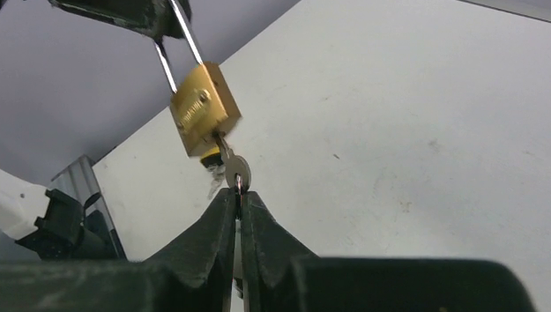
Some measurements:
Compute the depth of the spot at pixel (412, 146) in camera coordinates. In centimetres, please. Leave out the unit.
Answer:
53.2
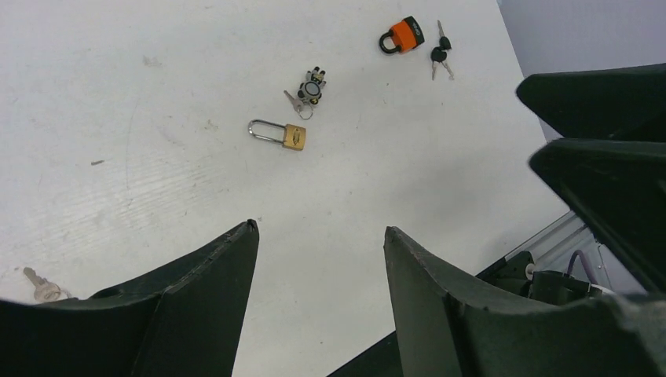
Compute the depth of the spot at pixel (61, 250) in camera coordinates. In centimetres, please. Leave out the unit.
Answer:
34.2
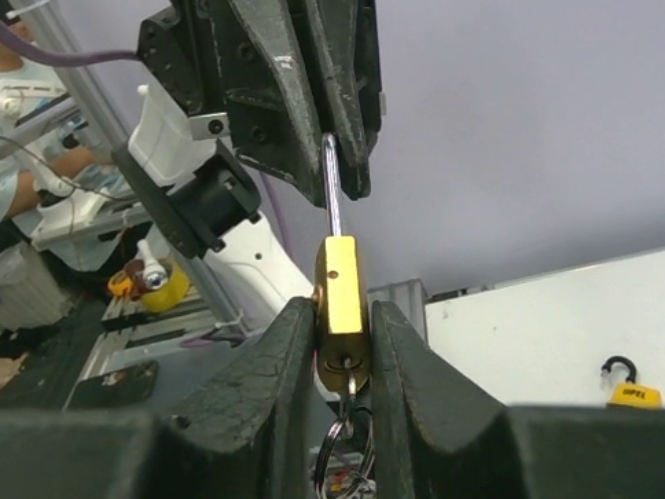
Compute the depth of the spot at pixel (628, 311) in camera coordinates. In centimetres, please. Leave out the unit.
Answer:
72.2
